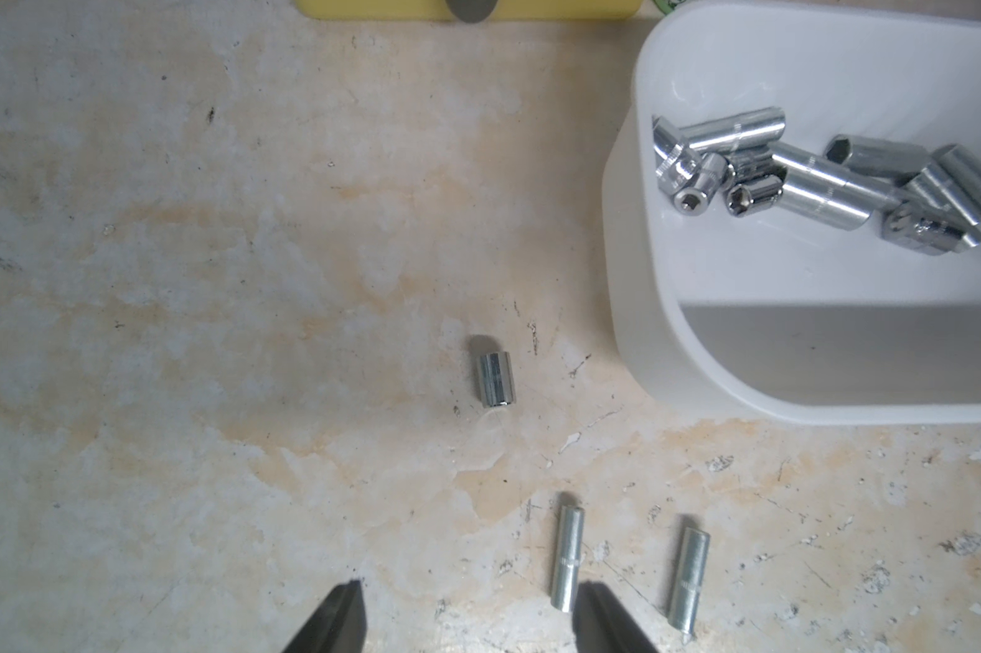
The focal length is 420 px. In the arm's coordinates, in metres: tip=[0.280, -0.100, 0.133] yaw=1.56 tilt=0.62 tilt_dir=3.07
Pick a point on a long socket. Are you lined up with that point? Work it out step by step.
Long socket: at (568, 550)
Where the gripper would land if lowered vertically: (468, 510)
Offset right in the picture ~ 0.050 m
Offset up in the picture ~ -0.017 m
Picture right, in the arm's axes = (cos(yaw), sin(yaw)) = (cos(1.56), sin(1.56)) = (0.011, 1.000)
Picture up, in the arm's axes = (-sin(yaw), cos(yaw)) = (-1.000, 0.011)
Move = offset right * picture right + offset up * picture up = 0.050 * (0.011, 1.000) + (-0.017) * (-1.000, 0.011) = (0.018, 0.050) m
New position = tip + move = (0.280, -0.100) + (0.018, 0.050) = (0.298, -0.050) m
Distance to move = sqrt(0.018**2 + 0.050**2) = 0.053 m
Lined up (within 0.02 m)? 0.053 >= 0.02, so no
